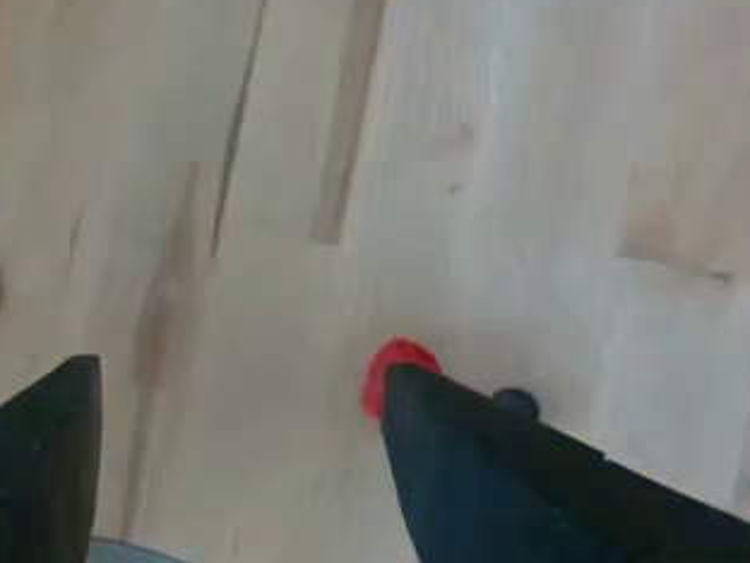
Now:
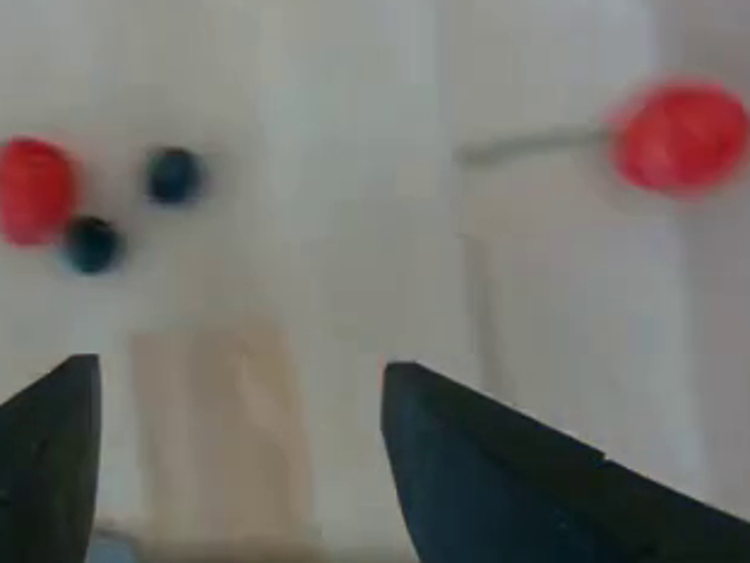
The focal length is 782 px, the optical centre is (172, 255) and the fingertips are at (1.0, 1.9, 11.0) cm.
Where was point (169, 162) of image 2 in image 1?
[516, 402]
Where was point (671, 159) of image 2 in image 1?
out of view
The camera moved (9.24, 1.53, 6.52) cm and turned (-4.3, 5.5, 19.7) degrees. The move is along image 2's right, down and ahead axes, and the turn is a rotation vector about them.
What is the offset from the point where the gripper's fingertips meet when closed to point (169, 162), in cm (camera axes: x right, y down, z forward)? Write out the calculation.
Same point in image 1: (516, 402)
Lens distortion: small
Without the rotation = (516, 402) rotated by (4.3, -5.5, -19.7) degrees = (447, 232)
Shift in x = 447 - 169 = 278 px
Pixels from centre = 447 - 172 = 275 px
Depth = (focal length * move right - pixels from centre * move ahead) / shift = (782 * 9.24 - 275 * 6.52) / 278 = (7225.68 - 1793) / 278 = 5432.68 / 278 = 19.5 cm
Right of the camera = (x - centre x) * depth / focal length = (169 - 172) * 19.5 / 782 = -0.1 cm
Down from the camera = (y - centre y) * depth / focal length = (162 - 255) * 19.5 / 782 = -2.3 cm
From the fingertips = (right, down, depth) - fingertips = (-0.1, -2.3, 19.5) - (1.0, 1.9, 11.0) = (-1.1, -4.2, 8.5) cm
Between the fingers? no
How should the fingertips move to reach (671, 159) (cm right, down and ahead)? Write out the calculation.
Same point in image 1: out of view, so can't triangulate
Estimated depth ~ 15.9 cm
Right of the camera ~ 10.3 cm
Down from the camera ~ -2.0 cm
From the fingertips = (right, down, depth) - fingertips = (10.3, -2.0, 15.9) - (1.0, 1.9, 11.0) = (9.3, -3.9, 4.9) cm
Between the fingers? no
